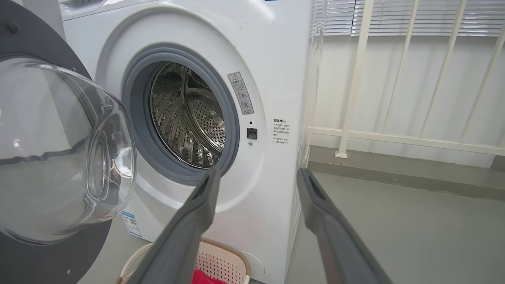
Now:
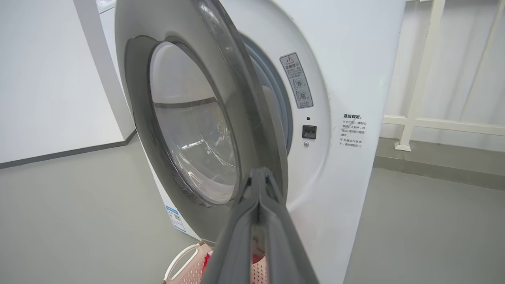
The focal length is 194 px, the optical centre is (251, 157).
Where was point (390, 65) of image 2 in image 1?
[301, 85]
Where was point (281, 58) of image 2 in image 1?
[228, 75]
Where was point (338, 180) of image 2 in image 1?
[274, 170]
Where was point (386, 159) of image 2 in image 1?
[327, 165]
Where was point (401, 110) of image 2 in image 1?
[339, 124]
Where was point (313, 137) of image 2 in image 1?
[255, 137]
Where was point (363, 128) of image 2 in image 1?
[288, 129]
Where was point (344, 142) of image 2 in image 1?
[275, 140]
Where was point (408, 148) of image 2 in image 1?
[345, 156]
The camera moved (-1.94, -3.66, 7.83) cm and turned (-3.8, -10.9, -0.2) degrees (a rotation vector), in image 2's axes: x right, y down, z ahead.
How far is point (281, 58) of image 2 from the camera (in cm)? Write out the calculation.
Same point in image 1: (228, 75)
Lens distortion: small
Corrected for the turn = (228, 75) rotated by (3.8, 10.9, 0.2) degrees = (265, 60)
Disparity in x = 265 − 281 = -16 px
Pixels from centre = 265 − 251 = 14 px
Depth = (focal length × move right − pixels from centre × move ahead) ÷ disparity = (194 × (-1.94) − 14 × 7.83) ÷ (-16) = (-376.36 − 109.62) ÷ (-16) = -485.98 ÷ (-16) = 30.4 cm
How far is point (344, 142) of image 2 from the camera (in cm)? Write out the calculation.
Same point in image 1: (275, 140)
Lens distortion: small
Corrected for the turn = (275, 140) rotated by (3.8, 10.9, 0.2) degrees = (314, 126)
Disparity in x = 314 − 344 = -30 px
Pixels from centre = 314 − 251 = 63 px
Depth = (focal length × move right − pixels from centre × move ahead) ÷ disparity = (194 × (-1.94) − 63 × 7.83) ÷ (-30) = (-376.36 − 493.29) ÷ (-30) = -869.65 ÷ (-30) = 29.0 cm
